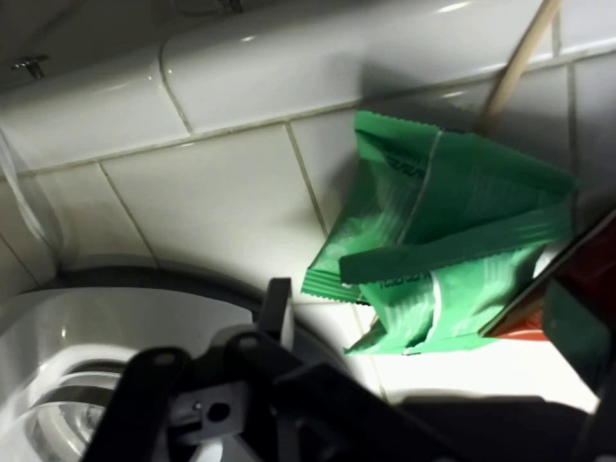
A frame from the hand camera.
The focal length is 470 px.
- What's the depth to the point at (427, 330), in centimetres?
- The camera is 18.0 centimetres from the point at (427, 330).
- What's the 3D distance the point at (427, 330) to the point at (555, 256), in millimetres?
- Approximately 55 millimetres.
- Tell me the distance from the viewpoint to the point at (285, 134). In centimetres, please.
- Depth: 20.6 centimetres.
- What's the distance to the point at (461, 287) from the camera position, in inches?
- The camera is 6.7 inches from the point at (461, 287).
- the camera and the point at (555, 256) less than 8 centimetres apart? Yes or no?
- no
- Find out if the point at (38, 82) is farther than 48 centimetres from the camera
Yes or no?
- no
